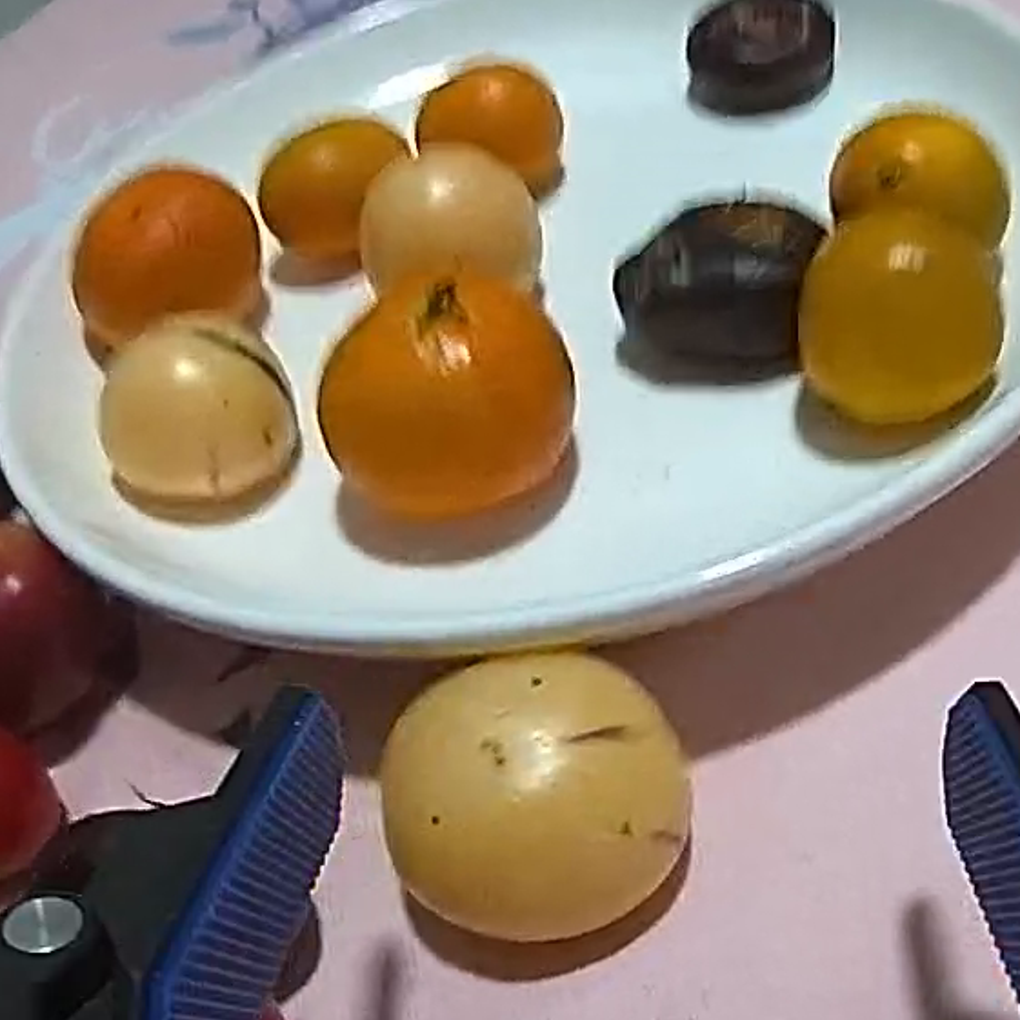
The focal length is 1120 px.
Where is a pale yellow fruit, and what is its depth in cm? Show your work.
Position in the image: (533, 793)
Endpoints: (381, 812), (691, 784)
Size in the image = √((691 - 381)² + (812 - 784)²) = 311 px
Physical size ≈ 4.1 cm
Depth = focal length × physical size / size in the image = 1120 × 4.1 / 311 = 14.8 cm
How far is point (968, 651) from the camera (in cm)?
17.4
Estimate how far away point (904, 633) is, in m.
0.180
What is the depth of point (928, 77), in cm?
27.9
